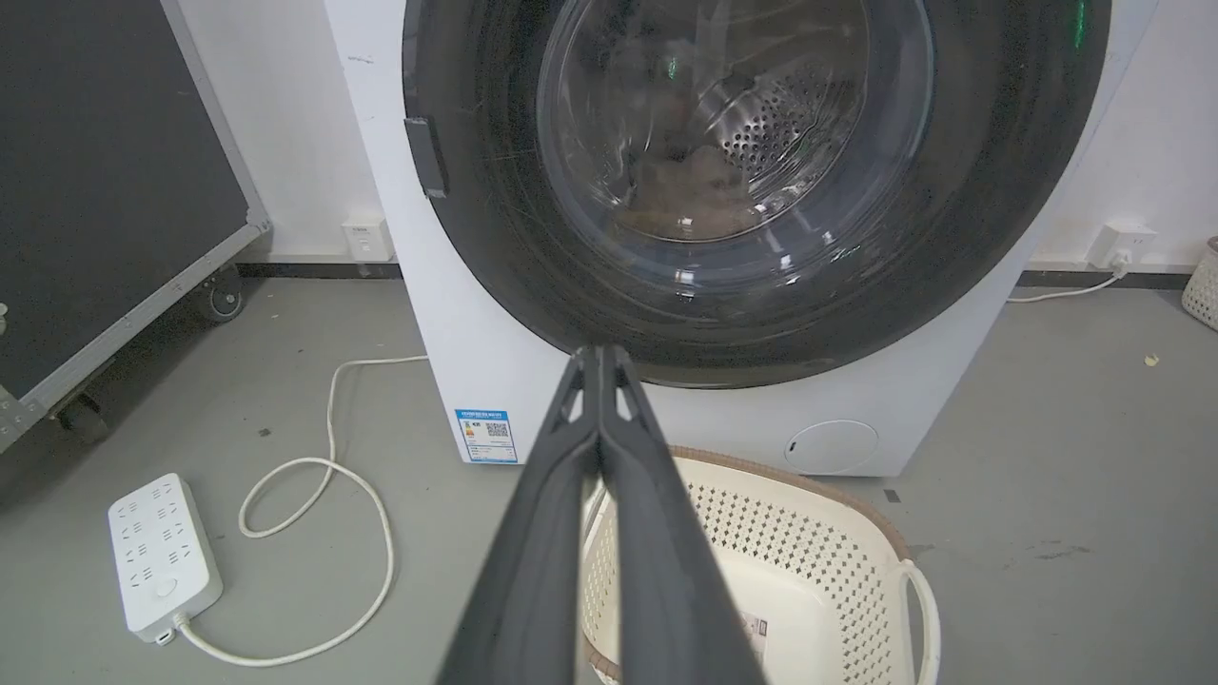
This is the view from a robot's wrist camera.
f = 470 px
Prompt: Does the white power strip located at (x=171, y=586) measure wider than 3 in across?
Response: yes

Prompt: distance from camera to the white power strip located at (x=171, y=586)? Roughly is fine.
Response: Roughly 0.54 m.

